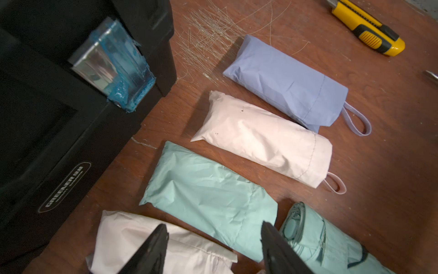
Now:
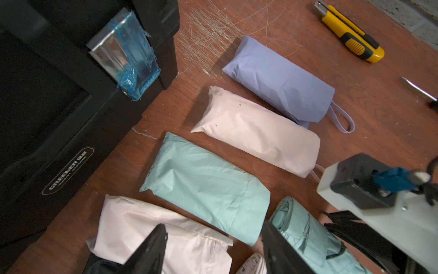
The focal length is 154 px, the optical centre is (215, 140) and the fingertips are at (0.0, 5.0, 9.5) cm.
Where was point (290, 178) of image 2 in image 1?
[300, 187]
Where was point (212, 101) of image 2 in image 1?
[212, 107]
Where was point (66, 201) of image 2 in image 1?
[66, 215]
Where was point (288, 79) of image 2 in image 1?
[295, 80]
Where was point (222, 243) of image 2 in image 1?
[225, 260]
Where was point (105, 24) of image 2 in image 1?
[87, 36]
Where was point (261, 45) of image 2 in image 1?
[265, 45]
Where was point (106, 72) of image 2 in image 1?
[93, 86]
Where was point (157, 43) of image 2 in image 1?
[149, 51]
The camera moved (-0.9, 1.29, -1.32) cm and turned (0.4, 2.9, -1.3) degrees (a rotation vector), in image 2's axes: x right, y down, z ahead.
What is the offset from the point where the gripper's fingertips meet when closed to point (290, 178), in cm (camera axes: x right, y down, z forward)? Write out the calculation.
Match in image 1: (300, 187)
Lens distortion: small
With the camera's turn undone = (300, 187) rotated by (-0.4, -2.9, 1.3) degrees = (289, 189)
Parallax in y = 189 − 178 = 11 px
Pixels from centre = 189 − 140 = 49 px
Depth = (focal length × move down − pixels from centre × move ahead) ÷ parallax = (154 × 1.29 − 49 × (-1.32)) ÷ 11 = (198.66 − (-64.68)) ÷ 11 = 263.34 ÷ 11 = 23.9 cm
Right of the camera ≈ 11.7 cm
Down from the camera ≈ 5.4 cm
From the fingertips = (right, down, depth) − fingertips = (11.7, 5.4, 23.9) − (0.0, 5.0, 9.5) = (11.7, 0.4, 14.4) cm
Would the fingertips close on that exact spot? no
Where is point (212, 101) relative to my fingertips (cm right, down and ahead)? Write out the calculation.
Match in image 1: (212, 107)
Lens distortion: small
With the camera's turn undone = (212, 107) rotated by (-0.4, -2.9, 1.3) degrees = (205, 108)
Parallax in x = 205 − 212 = -7 px, too small to triangulate
Depth by eye ≈ 22.3 cm
Right of the camera ≈ -0.5 cm
Down from the camera ≈ -5.4 cm
From the fingertips = (right, down, depth) − fingertips = (-0.5, -5.4, 22.3) − (0.0, 5.0, 9.5) = (-0.5, -10.4, 12.8) cm
Would the fingertips close on that exact spot? no
